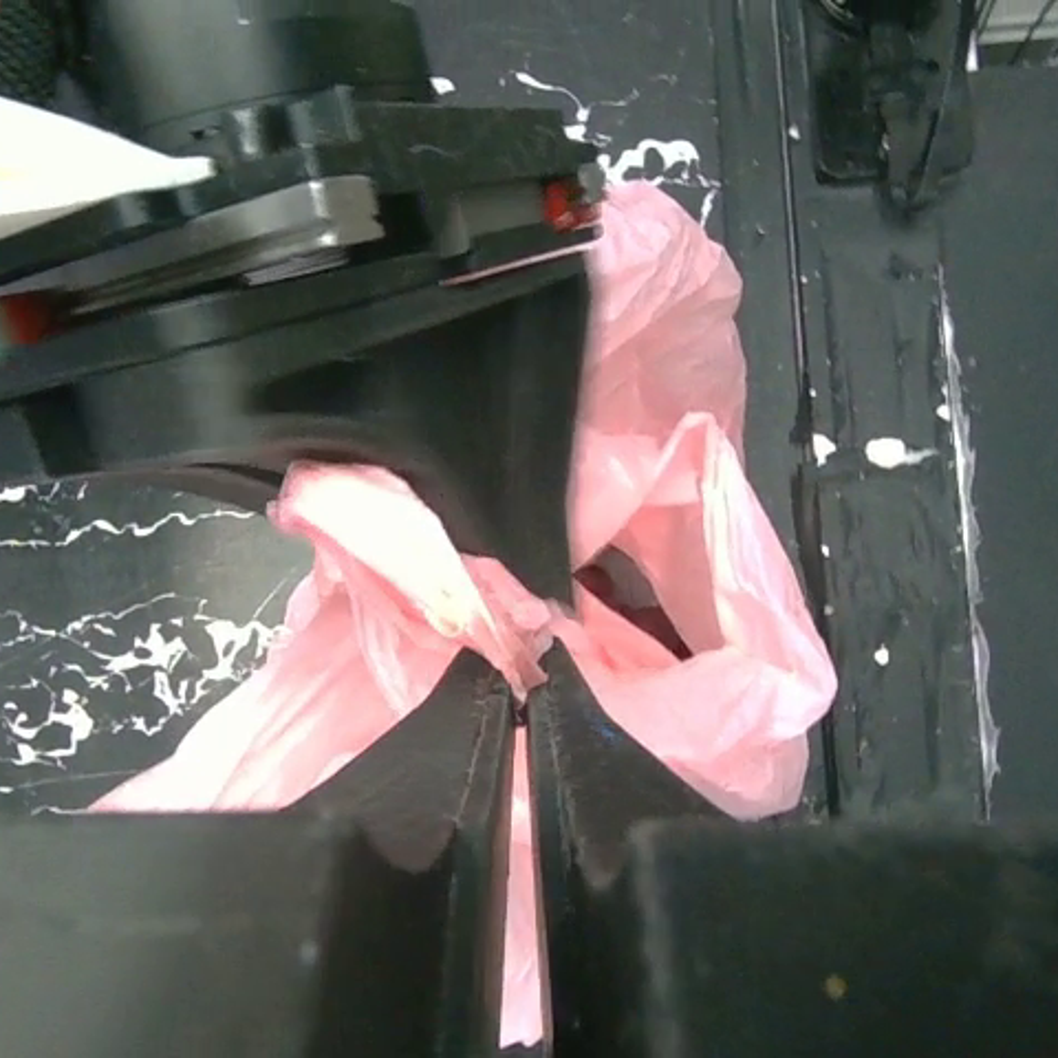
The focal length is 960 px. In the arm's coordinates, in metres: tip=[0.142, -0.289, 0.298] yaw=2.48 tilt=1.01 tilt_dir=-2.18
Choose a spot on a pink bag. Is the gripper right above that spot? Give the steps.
Pink bag: pixel (395, 600)
Going straight down, the gripper lands at: (580, 662)
Offset right in the picture ≈ -0.017 m
Offset up in the picture ≈ 0.007 m
Picture right, in the arm's axes = (cos(yaw), sin(yaw)) = (cos(2.48), sin(2.48)) = (-0.789, 0.614)
Picture up, in the arm's axes = (-sin(yaw), cos(yaw)) = (-0.614, -0.789)
Move = offset right × picture right + offset up × picture up = -0.017 × (-0.789, 0.614) + 0.007 × (-0.614, -0.789) = (0.009, -0.016) m
Target = tip + move = (0.142, -0.289) + (0.009, -0.016) = (0.151, -0.305) m
Length of the move = √(0.009² + (-0.016)²) = 0.018 m
Lined up (within 0.02 m)? 0.018 < 0.02, so yes
